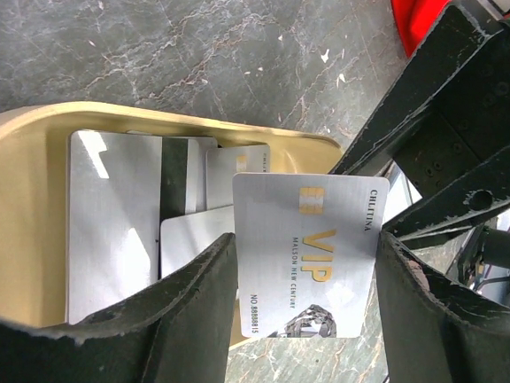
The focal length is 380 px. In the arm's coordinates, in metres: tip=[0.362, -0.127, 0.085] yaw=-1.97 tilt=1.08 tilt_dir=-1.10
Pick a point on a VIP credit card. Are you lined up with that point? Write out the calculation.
VIP credit card: at (309, 216)
Where the gripper would land if lowered straight down: (306, 238)
Offset right in the picture ≈ -0.007 m
Offset up in the picture ≈ 0.011 m
Picture right, in the arm's axes = (cos(yaw), sin(yaw)) = (cos(-1.97), sin(-1.97)) = (-0.389, -0.921)
Picture up, in the arm's axes = (-sin(yaw), cos(yaw)) = (0.921, -0.389)
Move = offset right × picture right + offset up × picture up = -0.007 × (-0.389, -0.921) + 0.011 × (0.921, -0.389) = (0.013, 0.002) m
New position = tip + move = (0.362, -0.127) + (0.013, 0.002) = (0.375, -0.125) m
Length of the move = √(0.013² + 0.002²) = 0.013 m
Lined up (within 0.02 m)? 0.013 < 0.02, so yes
